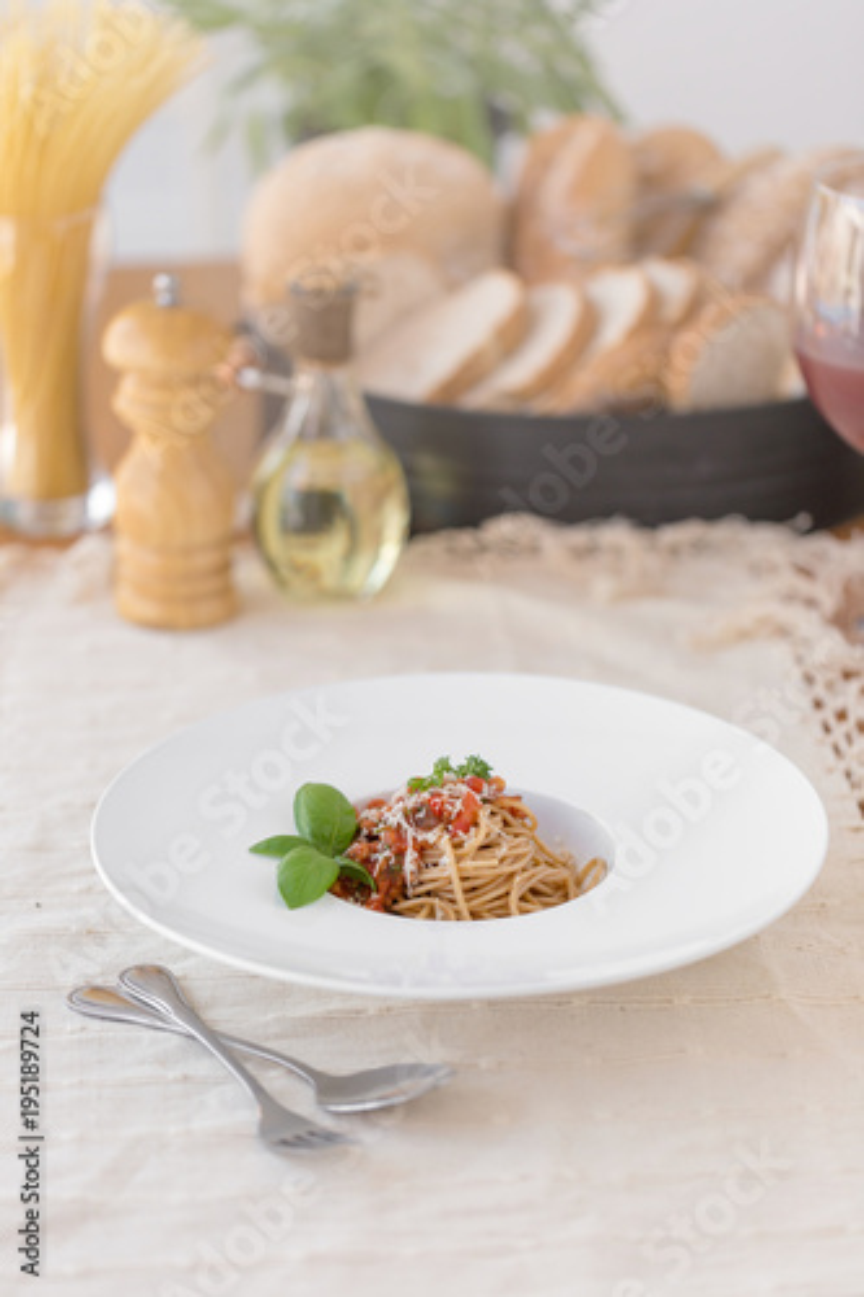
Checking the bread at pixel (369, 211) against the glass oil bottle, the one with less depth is the glass oil bottle.
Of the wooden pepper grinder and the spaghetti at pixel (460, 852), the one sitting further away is the wooden pepper grinder.
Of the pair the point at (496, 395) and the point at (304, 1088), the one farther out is the point at (496, 395).
